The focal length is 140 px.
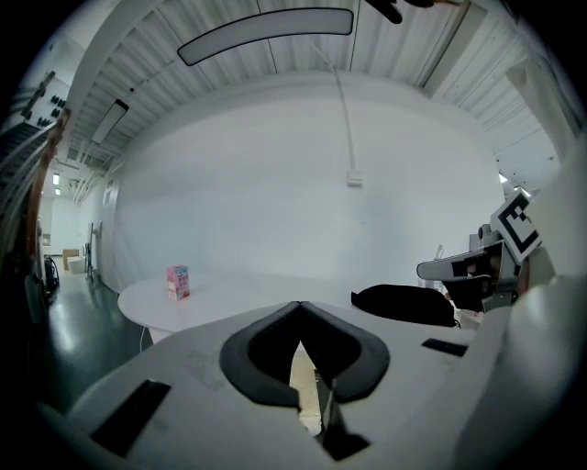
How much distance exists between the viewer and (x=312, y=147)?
0.79 metres

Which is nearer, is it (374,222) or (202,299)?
(202,299)

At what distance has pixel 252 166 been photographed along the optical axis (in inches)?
32.44

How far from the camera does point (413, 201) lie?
0.71 metres

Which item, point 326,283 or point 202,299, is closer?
point 202,299

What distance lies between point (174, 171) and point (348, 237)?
1461mm

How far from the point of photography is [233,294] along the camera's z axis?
47.1cm

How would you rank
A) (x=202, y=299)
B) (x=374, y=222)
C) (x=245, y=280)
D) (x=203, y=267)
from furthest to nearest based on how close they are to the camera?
(x=203, y=267), (x=374, y=222), (x=245, y=280), (x=202, y=299)

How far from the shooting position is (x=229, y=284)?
0.57 m

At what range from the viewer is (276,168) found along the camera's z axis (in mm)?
807

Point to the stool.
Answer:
(304,386)

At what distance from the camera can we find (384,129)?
2.467 ft

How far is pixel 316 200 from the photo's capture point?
30.41 inches

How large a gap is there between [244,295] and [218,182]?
76.7cm

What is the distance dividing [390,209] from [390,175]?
0.734ft

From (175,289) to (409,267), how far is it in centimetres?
112.3

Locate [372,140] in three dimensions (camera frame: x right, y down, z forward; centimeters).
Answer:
(51.1, -62.3, 75.8)

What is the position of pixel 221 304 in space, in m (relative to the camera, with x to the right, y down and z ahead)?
(-0.237, 0.224, 0.379)
